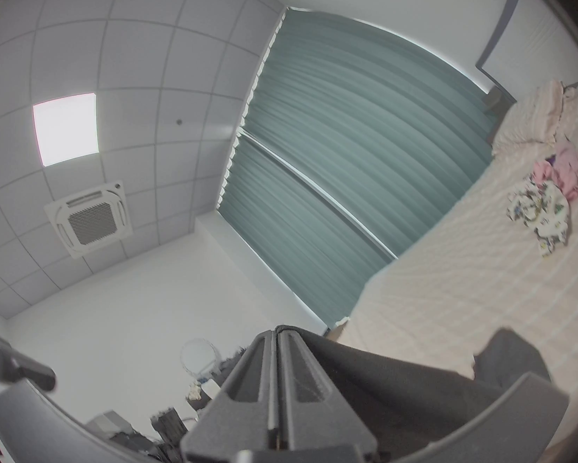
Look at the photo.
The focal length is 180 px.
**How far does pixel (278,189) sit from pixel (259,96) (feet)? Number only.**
4.2

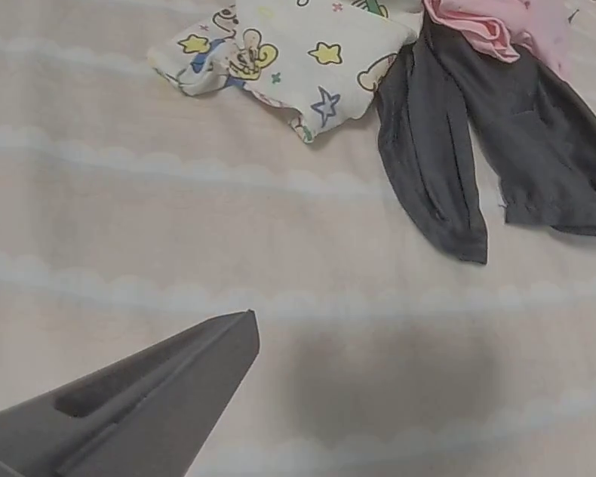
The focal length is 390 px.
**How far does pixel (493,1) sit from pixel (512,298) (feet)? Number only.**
0.8

